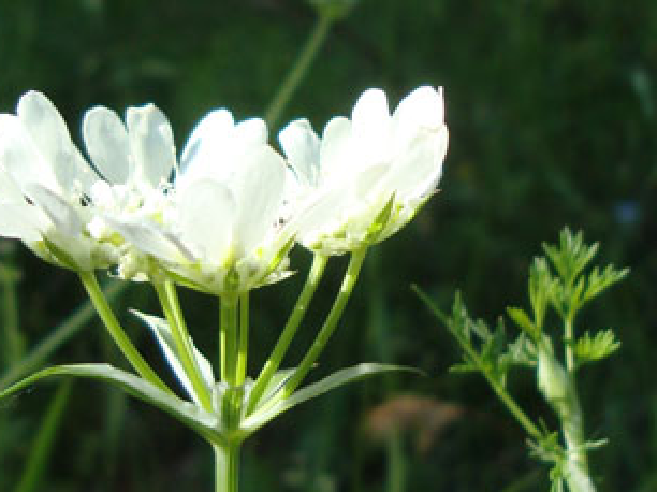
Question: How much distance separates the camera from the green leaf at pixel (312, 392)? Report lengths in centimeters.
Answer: 22.1 cm

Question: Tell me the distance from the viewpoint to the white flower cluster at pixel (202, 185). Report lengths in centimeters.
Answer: 22.8 cm

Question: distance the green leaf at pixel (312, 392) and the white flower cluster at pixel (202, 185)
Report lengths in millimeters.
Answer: 25 mm

